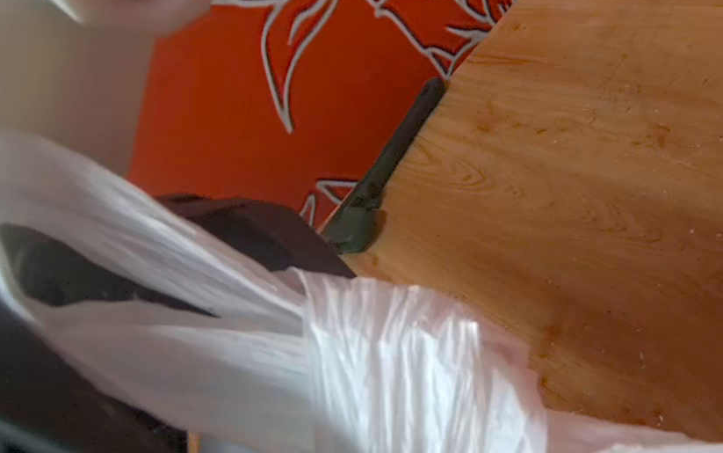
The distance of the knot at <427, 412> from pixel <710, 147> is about 0.404 m.
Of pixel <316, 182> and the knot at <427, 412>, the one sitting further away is pixel <316, 182>.
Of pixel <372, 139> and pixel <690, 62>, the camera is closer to pixel <690, 62>.
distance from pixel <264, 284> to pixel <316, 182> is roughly 0.608 m
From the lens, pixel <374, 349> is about 0.111 m away.
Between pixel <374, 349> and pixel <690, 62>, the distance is 0.488 m.
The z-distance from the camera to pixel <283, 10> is 0.660 m.
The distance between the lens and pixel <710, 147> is 0.414 m.
